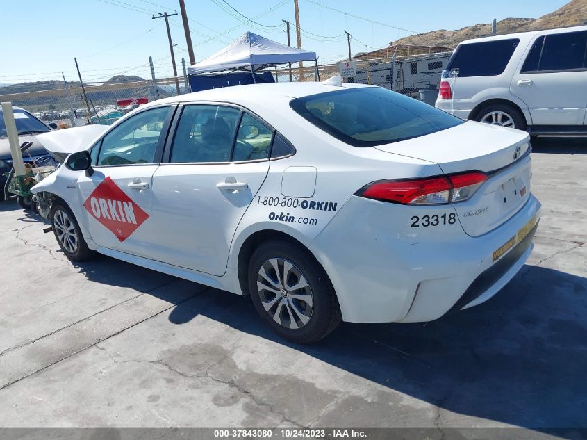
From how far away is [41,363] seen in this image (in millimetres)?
3465

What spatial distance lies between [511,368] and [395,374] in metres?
0.66

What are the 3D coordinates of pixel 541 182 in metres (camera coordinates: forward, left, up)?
(6.61, -3.30, 0.50)

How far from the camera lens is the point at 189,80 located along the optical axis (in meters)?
16.2

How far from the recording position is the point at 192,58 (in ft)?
77.8

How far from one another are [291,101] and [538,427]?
2350 millimetres

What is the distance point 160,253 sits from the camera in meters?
4.00

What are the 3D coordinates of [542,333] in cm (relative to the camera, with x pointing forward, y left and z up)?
(318, -160, -73)

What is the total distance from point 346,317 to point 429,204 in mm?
841

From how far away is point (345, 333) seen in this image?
11.2 feet

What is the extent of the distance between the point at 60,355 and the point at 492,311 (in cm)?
308

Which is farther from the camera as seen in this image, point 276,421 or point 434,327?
point 434,327

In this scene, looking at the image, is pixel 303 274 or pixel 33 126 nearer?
pixel 303 274

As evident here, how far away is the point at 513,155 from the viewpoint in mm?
3023

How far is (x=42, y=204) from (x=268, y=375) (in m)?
3.80

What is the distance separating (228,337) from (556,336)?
2166 millimetres

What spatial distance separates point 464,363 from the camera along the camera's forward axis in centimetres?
294

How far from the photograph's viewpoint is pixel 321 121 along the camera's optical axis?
3148 mm

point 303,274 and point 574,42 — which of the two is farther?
point 574,42

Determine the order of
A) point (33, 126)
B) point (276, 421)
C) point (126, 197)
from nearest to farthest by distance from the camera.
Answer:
point (276, 421), point (126, 197), point (33, 126)

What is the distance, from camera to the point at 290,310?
10.5 ft

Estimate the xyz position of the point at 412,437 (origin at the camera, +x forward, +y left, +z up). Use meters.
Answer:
(2.42, -0.58, -1.06)

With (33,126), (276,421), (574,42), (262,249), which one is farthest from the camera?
(33,126)
